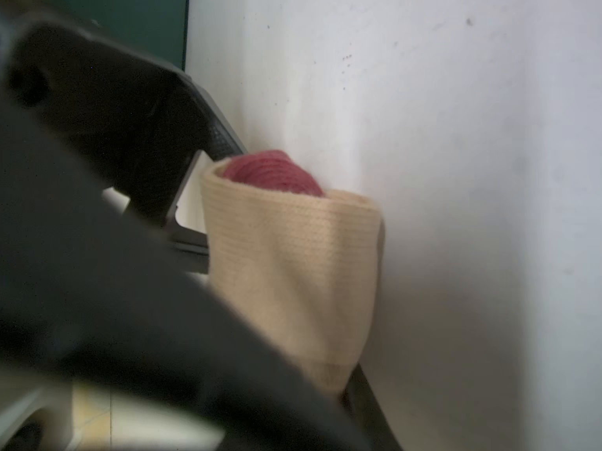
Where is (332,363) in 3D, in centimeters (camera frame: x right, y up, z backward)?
(0.9, -3.6, -7.3)

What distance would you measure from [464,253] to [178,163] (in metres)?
0.11

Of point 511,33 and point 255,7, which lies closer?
point 511,33

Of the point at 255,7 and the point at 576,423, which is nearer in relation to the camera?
the point at 576,423

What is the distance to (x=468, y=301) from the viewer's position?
0.08 metres

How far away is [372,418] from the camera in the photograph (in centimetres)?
6.4

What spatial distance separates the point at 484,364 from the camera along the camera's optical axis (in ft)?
0.24

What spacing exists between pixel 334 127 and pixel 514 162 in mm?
63

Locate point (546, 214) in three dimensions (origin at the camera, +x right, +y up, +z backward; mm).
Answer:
(61, 3, -63)

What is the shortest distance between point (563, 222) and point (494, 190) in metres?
0.02

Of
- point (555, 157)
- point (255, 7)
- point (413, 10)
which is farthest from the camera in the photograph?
point (255, 7)

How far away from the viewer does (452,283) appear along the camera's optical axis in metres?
0.08

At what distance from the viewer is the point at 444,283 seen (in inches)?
3.20

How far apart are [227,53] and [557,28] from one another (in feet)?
0.55

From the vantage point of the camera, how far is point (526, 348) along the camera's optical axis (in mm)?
67

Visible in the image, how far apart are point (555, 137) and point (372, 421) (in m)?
0.08

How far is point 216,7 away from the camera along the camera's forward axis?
0.18 metres

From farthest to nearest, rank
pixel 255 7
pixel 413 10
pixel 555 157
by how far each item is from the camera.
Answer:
pixel 255 7 > pixel 413 10 > pixel 555 157

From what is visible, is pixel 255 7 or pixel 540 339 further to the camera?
pixel 255 7

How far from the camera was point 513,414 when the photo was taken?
2.76 inches

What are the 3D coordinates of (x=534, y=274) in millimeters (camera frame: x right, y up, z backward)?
(60, -12, -65)

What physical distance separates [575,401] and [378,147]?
8.3 cm

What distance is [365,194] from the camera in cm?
10.0
